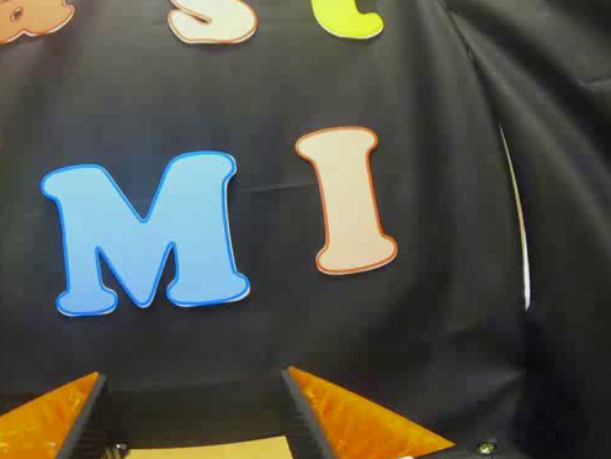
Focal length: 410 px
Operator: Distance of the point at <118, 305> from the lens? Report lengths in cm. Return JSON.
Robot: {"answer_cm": 59.4}
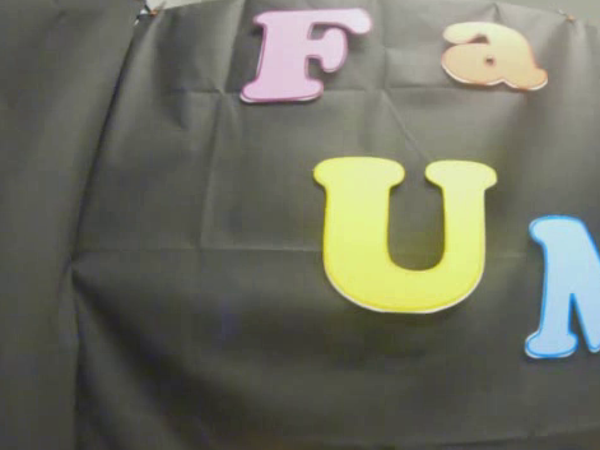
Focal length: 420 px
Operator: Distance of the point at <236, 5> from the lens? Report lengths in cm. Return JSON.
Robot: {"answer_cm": 101.0}
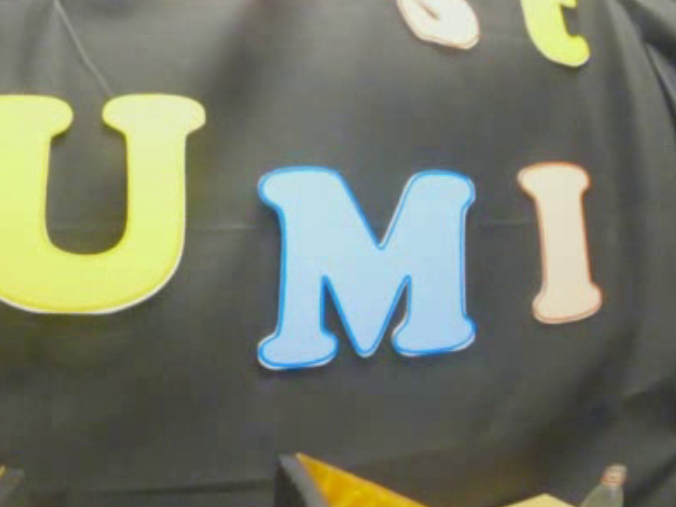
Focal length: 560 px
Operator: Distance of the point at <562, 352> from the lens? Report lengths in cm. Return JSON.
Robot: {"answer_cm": 98.0}
